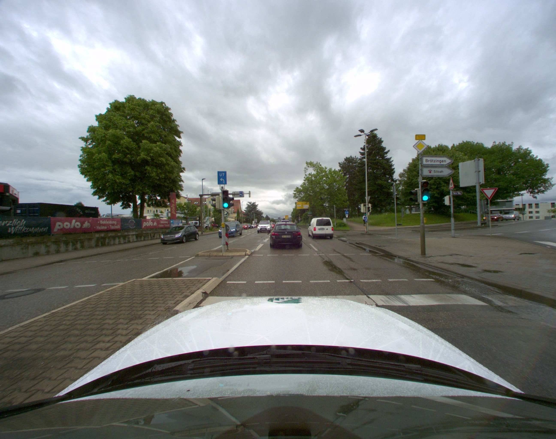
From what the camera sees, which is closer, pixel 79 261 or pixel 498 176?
pixel 79 261

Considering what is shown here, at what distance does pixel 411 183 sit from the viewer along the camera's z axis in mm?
40990

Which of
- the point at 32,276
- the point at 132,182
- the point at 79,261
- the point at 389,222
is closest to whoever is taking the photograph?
the point at 32,276

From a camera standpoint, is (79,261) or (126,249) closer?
(79,261)

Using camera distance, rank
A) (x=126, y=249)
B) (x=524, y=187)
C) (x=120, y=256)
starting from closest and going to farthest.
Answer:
(x=120, y=256)
(x=126, y=249)
(x=524, y=187)

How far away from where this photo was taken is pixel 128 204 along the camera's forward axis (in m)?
29.0

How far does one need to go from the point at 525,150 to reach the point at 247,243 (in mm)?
68849

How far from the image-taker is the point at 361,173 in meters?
46.7

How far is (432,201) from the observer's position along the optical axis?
3819 cm

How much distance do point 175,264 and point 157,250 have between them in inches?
232

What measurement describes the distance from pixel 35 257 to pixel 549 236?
92.8 ft

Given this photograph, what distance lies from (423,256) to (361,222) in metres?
35.6

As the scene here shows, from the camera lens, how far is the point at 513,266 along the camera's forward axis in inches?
236

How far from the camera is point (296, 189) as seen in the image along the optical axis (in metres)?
43.8

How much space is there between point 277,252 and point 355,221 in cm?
3979

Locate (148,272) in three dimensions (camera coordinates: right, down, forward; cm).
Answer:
(-410, 165, 641)

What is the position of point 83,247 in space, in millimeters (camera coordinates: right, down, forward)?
(-12726, 1847, 13327)

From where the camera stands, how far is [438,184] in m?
37.3

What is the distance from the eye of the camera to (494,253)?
25.8 ft

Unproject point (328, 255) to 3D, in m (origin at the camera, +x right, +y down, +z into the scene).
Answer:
(2.06, 1.61, 9.09)

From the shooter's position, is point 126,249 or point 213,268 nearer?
point 213,268

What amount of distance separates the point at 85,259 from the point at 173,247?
426 centimetres

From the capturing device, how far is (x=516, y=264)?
6267 millimetres
